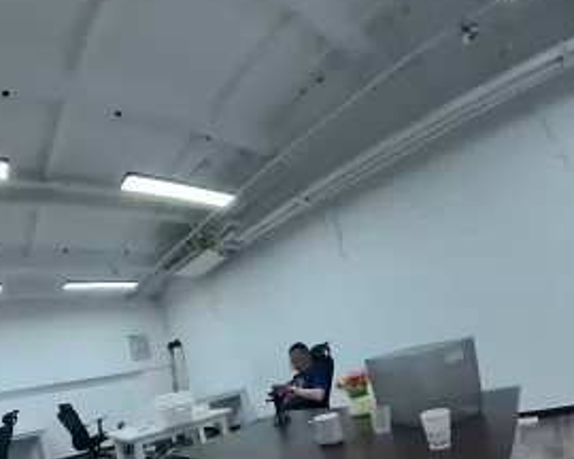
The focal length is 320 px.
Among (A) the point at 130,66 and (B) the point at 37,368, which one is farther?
(B) the point at 37,368

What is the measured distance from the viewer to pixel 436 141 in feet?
11.489

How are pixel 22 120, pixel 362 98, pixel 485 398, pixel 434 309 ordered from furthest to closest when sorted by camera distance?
1. pixel 362 98
2. pixel 434 309
3. pixel 22 120
4. pixel 485 398

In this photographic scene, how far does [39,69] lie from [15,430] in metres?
5.056

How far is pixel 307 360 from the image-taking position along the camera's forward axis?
104.36 inches

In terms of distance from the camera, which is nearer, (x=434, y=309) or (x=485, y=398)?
(x=485, y=398)

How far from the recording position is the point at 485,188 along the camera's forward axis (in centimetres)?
311.2

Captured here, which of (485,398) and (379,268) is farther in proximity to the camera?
(379,268)

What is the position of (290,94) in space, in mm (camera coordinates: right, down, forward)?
(69, -1494, 3713)

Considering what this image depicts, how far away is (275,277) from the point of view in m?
4.556

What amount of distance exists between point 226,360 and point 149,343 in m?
1.931

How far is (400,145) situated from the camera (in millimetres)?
3222

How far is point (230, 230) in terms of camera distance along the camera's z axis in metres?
4.485

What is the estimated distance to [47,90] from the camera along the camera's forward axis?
2.307m

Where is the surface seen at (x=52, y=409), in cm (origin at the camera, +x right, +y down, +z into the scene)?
(-383.3, 276.0, 372.9)

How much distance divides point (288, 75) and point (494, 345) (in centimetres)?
328.0

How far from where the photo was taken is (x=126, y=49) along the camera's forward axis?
2544 mm

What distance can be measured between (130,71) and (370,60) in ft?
7.747

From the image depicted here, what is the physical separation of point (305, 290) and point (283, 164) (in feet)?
5.217

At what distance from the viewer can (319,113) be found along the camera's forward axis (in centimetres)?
396.8

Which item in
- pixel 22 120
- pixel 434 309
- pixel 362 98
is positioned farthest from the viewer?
pixel 362 98

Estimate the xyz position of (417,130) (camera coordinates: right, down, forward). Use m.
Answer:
(1.175, -0.918, 3.035)

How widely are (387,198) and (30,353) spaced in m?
5.786
